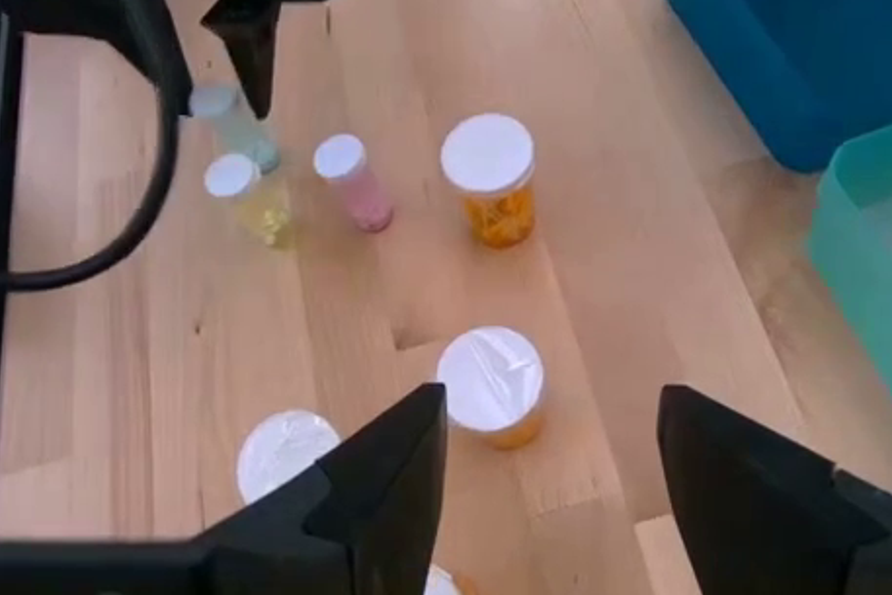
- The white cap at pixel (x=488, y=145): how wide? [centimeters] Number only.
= 4.5
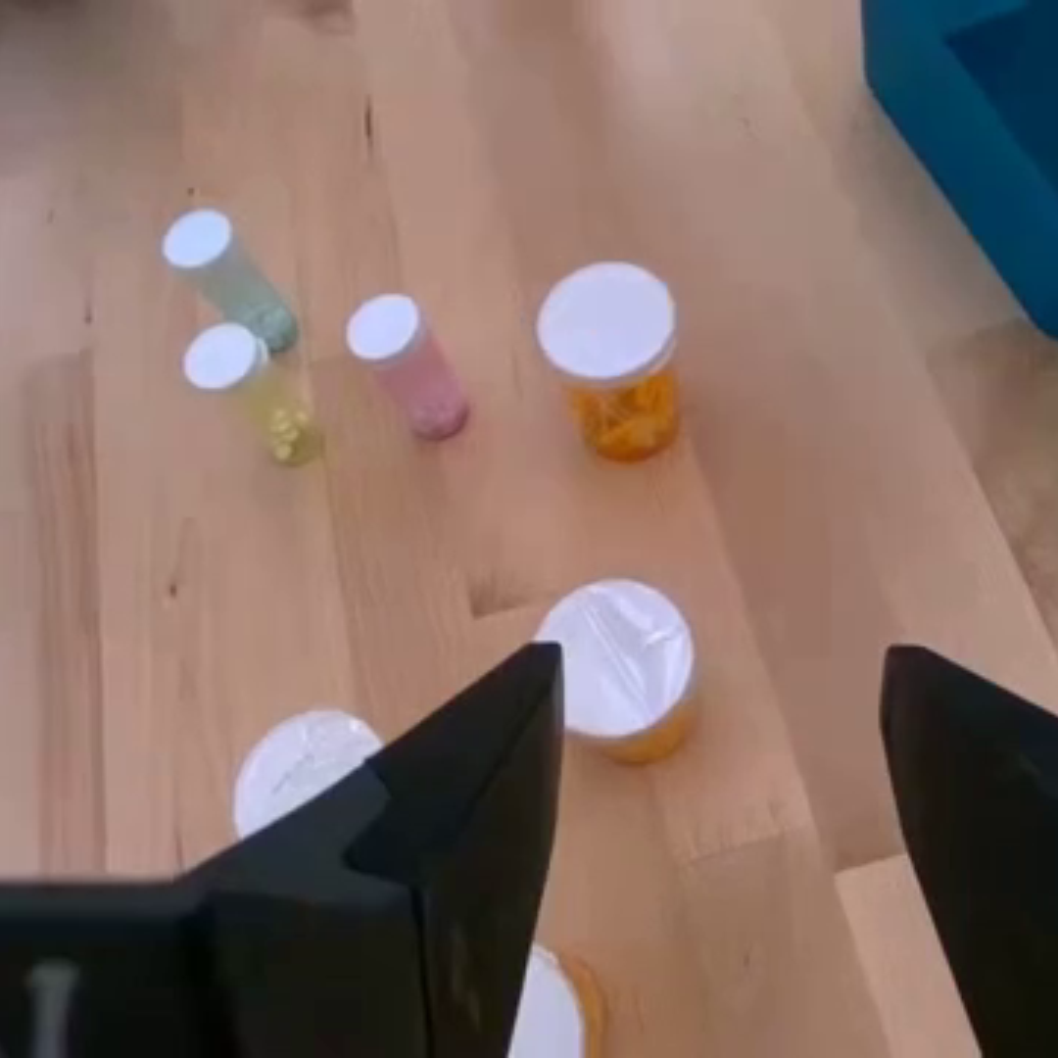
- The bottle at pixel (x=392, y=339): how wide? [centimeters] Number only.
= 2.4
